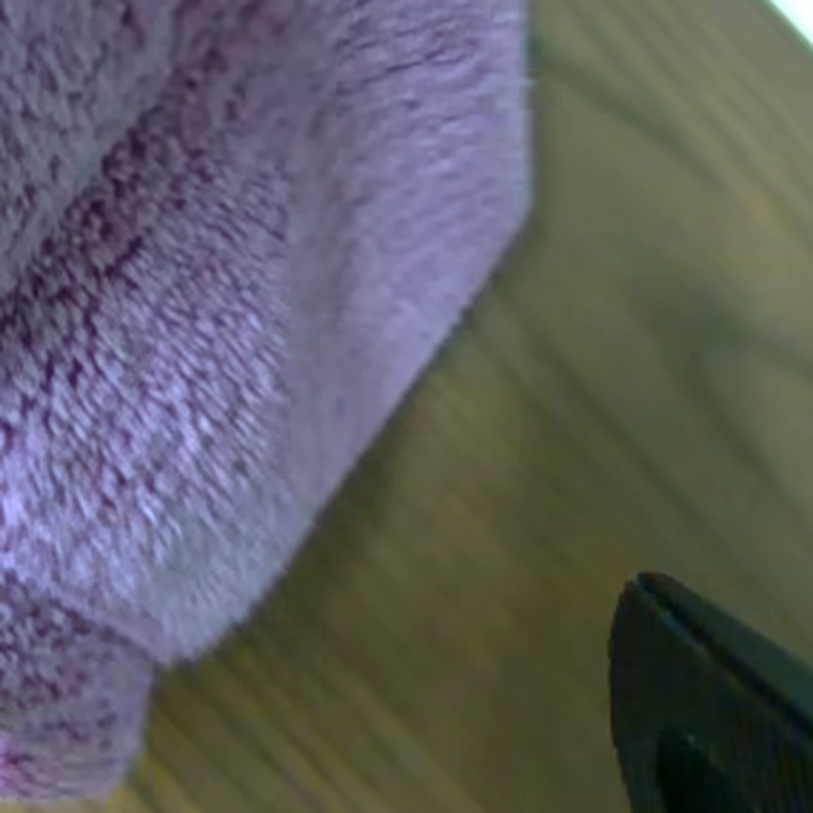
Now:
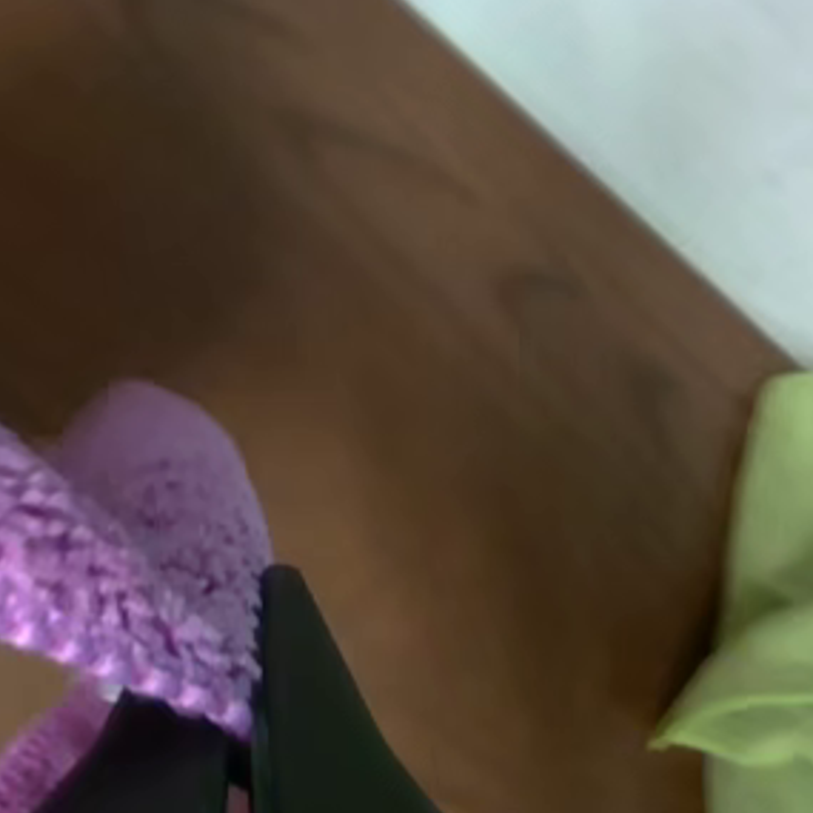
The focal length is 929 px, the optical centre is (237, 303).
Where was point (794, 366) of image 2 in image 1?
out of view
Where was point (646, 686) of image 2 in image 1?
out of view
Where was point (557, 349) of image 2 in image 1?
out of view
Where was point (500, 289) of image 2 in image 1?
out of view
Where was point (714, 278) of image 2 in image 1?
out of view
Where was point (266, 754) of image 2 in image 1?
on the gripper
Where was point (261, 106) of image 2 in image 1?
[612, 277]
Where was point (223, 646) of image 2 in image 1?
on the gripper
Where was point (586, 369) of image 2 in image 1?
out of view
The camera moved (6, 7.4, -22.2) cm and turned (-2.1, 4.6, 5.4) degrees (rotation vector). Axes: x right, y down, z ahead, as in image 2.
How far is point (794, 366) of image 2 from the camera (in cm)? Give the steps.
Same point in image 1: out of view, so can't triangulate
Depth ~ 52.2 cm
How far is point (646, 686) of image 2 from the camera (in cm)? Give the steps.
Same point in image 1: out of view, so can't triangulate
Depth ~ 43.7 cm
